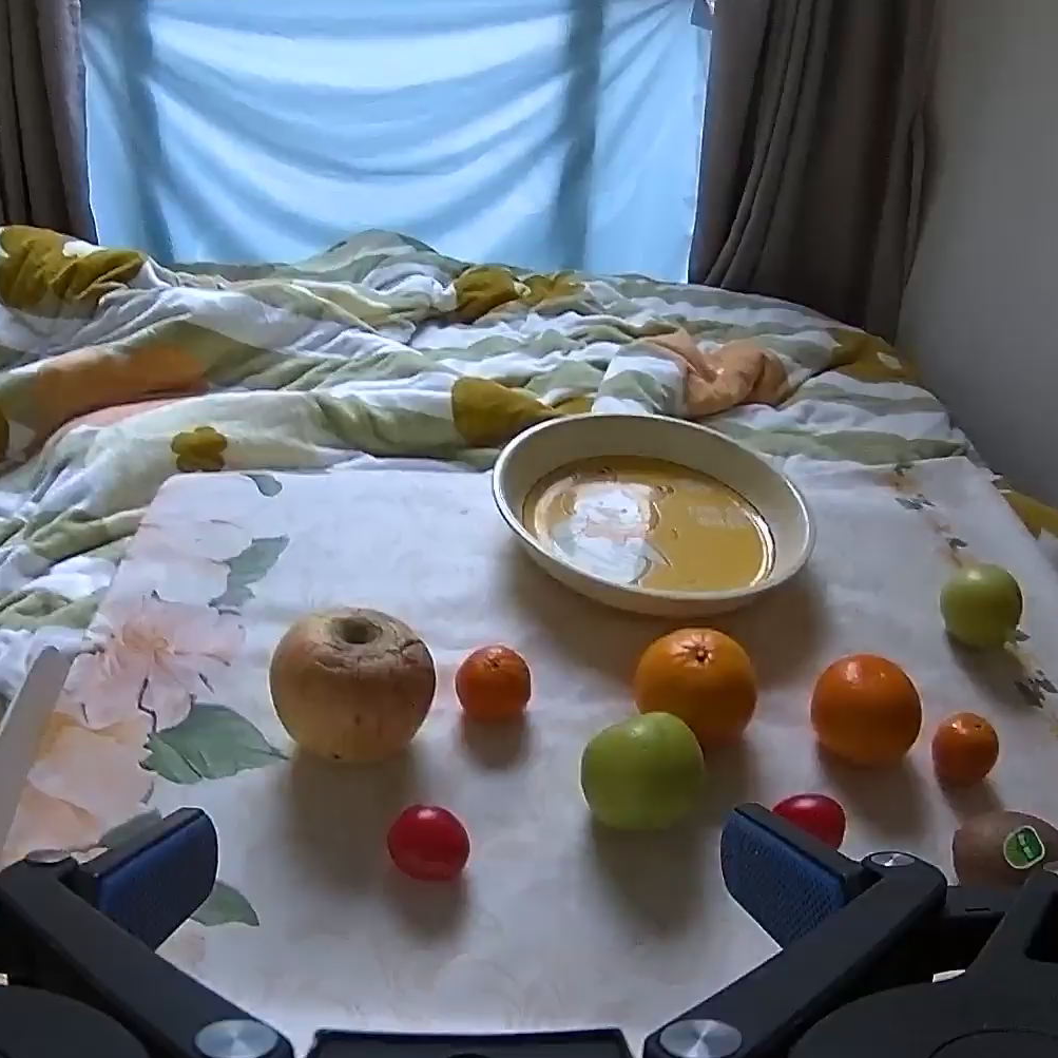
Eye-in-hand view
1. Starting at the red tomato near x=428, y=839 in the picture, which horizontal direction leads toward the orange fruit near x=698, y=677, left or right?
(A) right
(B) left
(A)
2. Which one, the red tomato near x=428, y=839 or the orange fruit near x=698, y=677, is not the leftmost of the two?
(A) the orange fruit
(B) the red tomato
(A)
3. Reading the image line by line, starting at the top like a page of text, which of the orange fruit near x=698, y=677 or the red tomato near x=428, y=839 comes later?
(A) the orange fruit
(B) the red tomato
(B)
